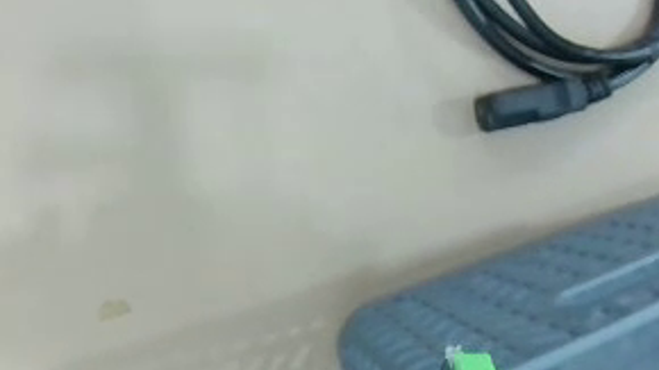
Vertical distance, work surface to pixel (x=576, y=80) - 0.016 metres
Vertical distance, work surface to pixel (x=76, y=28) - 0.000 metres
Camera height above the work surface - 0.316 metres
